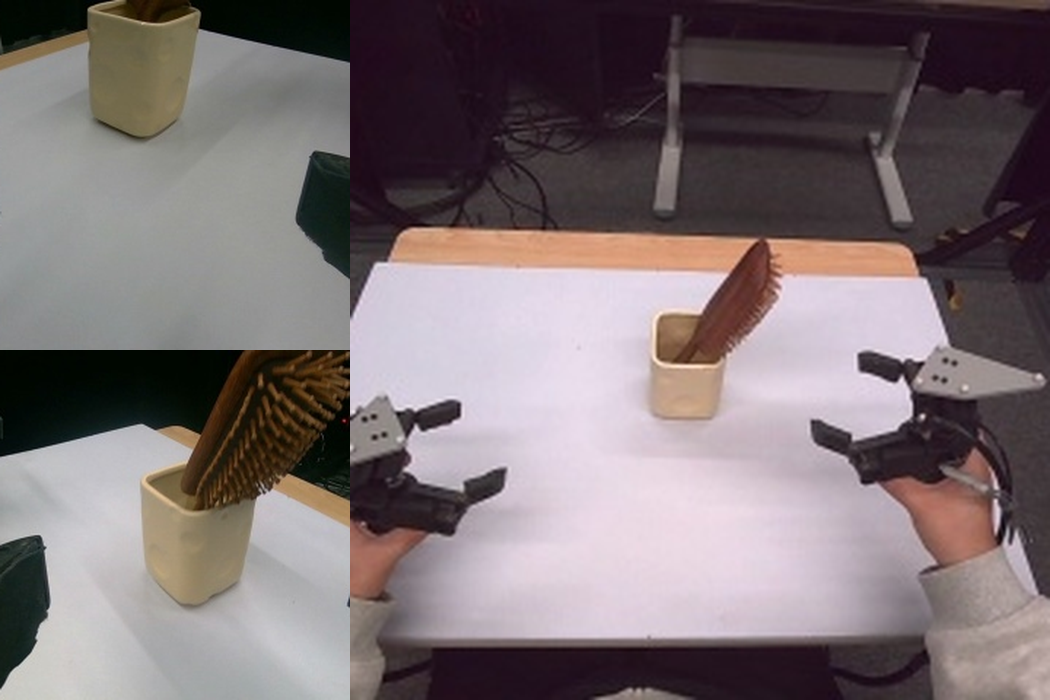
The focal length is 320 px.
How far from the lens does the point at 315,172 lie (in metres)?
0.081

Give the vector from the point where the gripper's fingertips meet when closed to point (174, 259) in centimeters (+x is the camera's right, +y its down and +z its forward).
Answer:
(0.7, 5.4, 10.4)

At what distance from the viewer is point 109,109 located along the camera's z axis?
30.5 centimetres

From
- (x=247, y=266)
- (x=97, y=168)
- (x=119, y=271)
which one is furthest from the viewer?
(x=97, y=168)

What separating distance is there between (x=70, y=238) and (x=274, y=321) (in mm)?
138

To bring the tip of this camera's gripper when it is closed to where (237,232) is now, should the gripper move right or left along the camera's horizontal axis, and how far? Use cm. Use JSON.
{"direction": "right", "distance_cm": 5.3}

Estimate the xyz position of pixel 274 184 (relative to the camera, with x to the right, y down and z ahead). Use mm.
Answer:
(86, 8, 294)

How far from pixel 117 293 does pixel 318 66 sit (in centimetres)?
49.4

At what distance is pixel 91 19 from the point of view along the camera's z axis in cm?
26.3

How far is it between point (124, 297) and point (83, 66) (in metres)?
0.362

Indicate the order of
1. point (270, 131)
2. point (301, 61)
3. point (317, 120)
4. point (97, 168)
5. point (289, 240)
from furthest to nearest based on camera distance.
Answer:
1. point (301, 61)
2. point (317, 120)
3. point (270, 131)
4. point (97, 168)
5. point (289, 240)

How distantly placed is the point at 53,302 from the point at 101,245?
5.0cm

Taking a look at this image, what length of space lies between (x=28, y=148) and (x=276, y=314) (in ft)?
0.789

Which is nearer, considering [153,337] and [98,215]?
[153,337]

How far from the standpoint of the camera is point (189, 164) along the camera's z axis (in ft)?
0.984

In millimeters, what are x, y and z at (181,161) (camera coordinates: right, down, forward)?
(5, -13, 301)

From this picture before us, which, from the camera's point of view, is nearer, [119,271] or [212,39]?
[119,271]

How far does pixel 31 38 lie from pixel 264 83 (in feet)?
5.461

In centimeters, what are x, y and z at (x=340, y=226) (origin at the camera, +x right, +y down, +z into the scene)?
(3.6, 1.2, 7.7)

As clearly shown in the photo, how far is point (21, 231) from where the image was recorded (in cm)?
21.0

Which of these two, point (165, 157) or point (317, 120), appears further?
point (317, 120)

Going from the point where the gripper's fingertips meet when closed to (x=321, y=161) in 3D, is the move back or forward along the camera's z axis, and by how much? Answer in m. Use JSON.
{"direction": "back", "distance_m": 0.031}

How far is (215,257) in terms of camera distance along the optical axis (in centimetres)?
22.2

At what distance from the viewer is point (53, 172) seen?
10.32 inches

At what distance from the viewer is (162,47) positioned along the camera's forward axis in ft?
0.845

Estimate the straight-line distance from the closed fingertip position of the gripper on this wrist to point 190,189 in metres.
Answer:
0.163

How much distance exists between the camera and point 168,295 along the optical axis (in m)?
0.194
